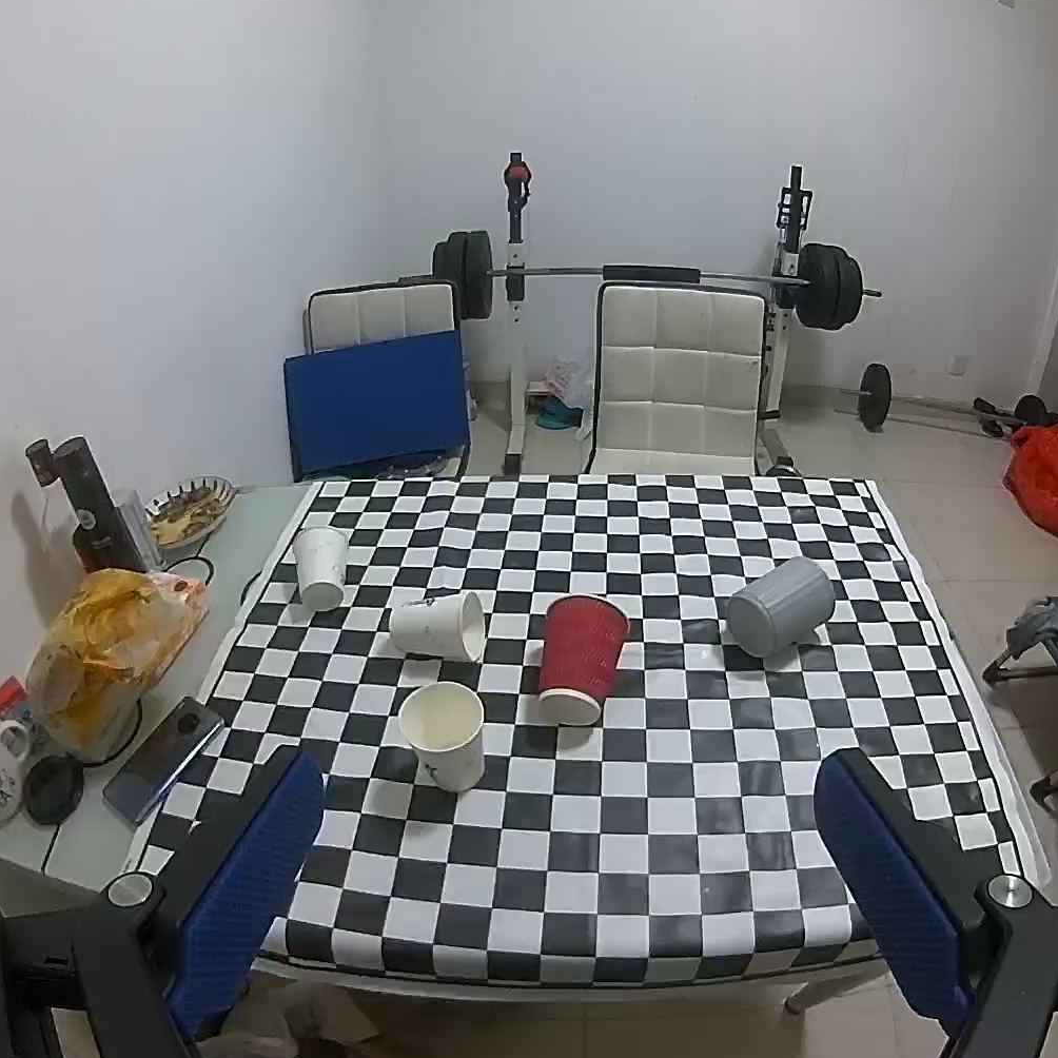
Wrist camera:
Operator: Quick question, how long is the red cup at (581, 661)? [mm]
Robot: 131 mm
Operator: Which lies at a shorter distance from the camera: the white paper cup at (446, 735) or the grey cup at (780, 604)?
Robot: The white paper cup
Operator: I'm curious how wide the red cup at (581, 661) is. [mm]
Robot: 76 mm
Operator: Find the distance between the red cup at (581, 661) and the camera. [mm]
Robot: 620 mm
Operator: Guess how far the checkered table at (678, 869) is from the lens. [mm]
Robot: 516 mm
